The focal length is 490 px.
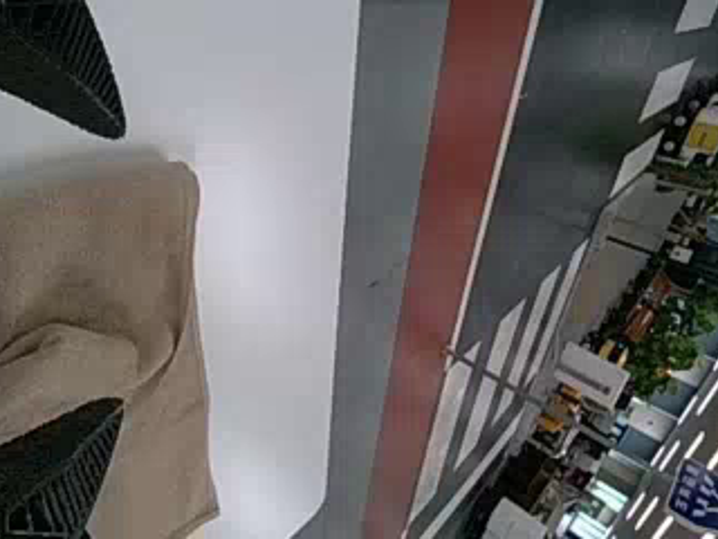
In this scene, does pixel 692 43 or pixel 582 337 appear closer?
pixel 692 43

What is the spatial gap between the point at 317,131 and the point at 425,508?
18.686ft

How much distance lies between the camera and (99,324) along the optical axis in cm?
36.0

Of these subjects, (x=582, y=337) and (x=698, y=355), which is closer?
(x=582, y=337)

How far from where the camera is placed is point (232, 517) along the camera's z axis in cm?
69.0

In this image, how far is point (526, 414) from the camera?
7.89m

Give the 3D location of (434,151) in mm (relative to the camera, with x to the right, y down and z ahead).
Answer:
(357, -570, 2379)

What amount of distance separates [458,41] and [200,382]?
207.5cm

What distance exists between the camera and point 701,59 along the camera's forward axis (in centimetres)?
699.4

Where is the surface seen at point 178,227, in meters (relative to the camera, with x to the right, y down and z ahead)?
(-0.146, -0.034, 0.381)

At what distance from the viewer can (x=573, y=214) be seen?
16.716 ft

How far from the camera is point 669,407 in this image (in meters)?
9.99

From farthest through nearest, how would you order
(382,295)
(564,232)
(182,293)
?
(564,232)
(382,295)
(182,293)

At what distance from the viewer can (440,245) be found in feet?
9.43

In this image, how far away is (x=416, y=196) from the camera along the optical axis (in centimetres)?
241.2

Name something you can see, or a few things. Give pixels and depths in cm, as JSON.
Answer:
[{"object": "towel", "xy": [90, 245], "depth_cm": 33.6}]

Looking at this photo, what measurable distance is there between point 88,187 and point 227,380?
0.31 metres

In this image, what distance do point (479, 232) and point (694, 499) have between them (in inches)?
74.76
